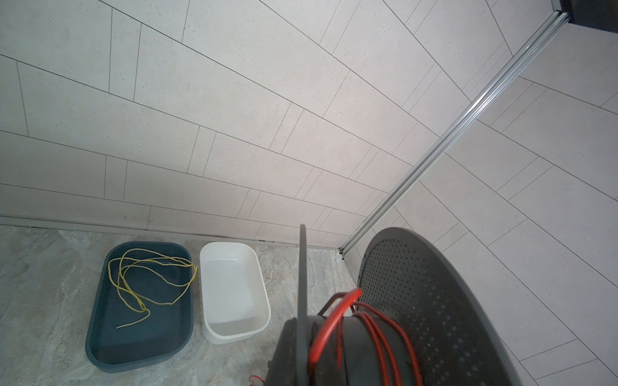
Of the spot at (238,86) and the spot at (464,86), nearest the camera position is the spot at (238,86).
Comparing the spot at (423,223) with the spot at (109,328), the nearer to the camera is the spot at (109,328).
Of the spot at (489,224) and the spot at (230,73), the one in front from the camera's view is the spot at (230,73).
